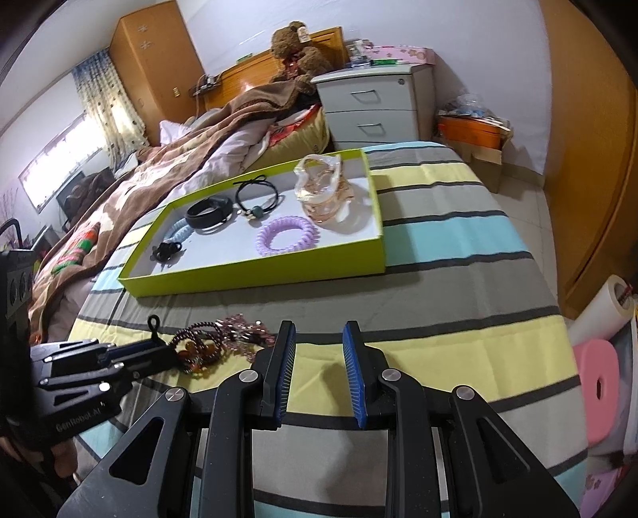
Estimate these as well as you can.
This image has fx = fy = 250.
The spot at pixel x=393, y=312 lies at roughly 14.6 cm from the camera.
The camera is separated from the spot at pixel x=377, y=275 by 16.8 cm.
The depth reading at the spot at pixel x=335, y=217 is 22.1 cm.
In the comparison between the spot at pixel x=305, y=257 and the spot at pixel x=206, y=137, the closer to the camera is the spot at pixel x=305, y=257.
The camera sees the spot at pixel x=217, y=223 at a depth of 26.4 cm.
